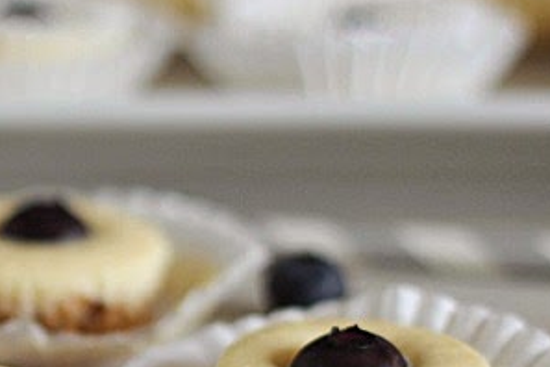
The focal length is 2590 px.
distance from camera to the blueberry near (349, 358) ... 38.1 cm
